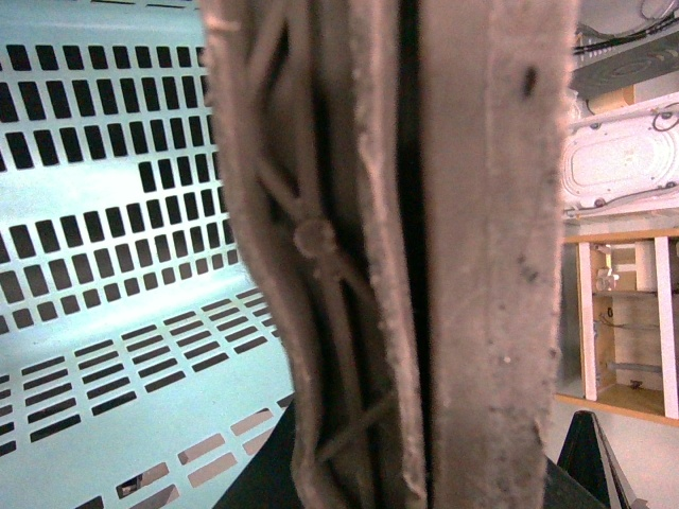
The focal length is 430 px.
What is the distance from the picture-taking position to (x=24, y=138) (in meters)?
0.245

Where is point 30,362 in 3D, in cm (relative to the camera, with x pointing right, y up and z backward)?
(-20.2, -6.7, -27.5)

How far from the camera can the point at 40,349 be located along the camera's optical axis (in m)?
0.278

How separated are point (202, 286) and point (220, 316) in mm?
32

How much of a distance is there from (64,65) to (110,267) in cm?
12.9

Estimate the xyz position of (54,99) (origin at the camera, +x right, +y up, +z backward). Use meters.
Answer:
(-0.168, 0.095, -0.247)

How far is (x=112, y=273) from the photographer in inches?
11.63

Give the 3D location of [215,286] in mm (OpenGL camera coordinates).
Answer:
(-100, -22, -344)

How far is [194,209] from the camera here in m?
0.317

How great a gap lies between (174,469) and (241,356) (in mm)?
82

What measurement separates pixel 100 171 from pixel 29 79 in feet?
0.198

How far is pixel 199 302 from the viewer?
33.6cm

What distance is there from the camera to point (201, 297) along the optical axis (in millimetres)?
339

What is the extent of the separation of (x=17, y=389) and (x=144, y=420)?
0.302ft

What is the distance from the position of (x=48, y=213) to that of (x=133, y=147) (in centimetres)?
6.6

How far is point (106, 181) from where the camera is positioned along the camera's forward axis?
0.903 ft

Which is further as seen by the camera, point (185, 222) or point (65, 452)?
point (185, 222)

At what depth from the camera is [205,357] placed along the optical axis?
28.2 cm

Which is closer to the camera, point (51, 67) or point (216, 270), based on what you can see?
point (51, 67)

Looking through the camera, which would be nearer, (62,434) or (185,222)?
(62,434)

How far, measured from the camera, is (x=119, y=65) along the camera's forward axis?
0.262 m
